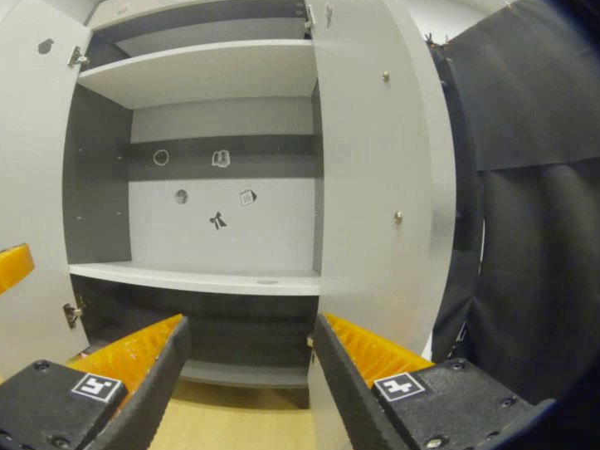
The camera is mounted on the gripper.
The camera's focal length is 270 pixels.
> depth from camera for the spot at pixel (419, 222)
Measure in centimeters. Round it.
Around 12 centimeters.
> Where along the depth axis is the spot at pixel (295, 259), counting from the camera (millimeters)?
Around 621 millimeters.
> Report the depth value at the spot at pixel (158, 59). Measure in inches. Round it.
Around 13 inches.
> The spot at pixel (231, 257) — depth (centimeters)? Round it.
Around 61 centimeters.
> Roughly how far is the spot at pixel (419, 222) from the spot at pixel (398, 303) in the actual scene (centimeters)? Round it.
Around 5 centimeters.
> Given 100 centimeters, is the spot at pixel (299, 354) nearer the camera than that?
Yes.
